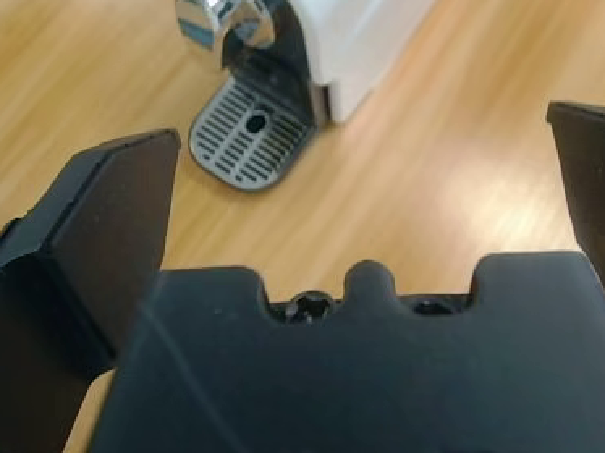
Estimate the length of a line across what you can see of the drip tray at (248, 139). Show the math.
Physical size ≈ 8.1 cm
Edge pixels: (202, 112), (290, 166)
Size in the image = √((290 − 202)² + (166 − 112)²) = 103 px
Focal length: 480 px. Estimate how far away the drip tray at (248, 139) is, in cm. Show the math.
Distance from the camera = focal length × physical size / size in the image = 480 × 8.1 / 103 = 37.7 cm
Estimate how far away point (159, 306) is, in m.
0.056
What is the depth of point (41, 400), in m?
0.077
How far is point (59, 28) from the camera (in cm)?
41.2
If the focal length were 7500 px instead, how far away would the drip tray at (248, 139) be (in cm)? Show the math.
Distance from the camera = focal length × physical size / size in the image = 7500 × 8.1 / 103 = 589.8 cm
